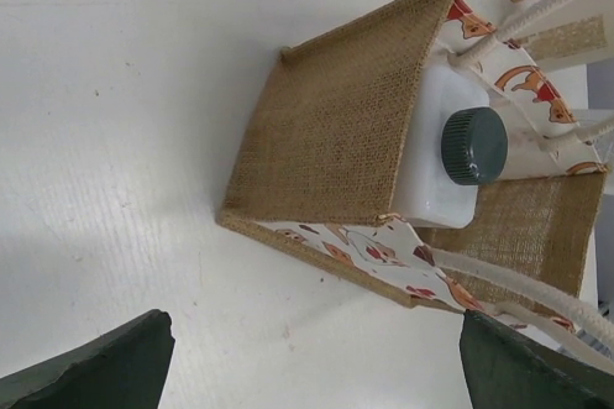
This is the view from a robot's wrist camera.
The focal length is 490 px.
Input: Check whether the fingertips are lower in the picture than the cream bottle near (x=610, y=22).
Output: yes
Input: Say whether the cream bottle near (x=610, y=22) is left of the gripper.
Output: no
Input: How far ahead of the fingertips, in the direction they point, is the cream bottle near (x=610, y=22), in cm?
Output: approximately 36.1 cm
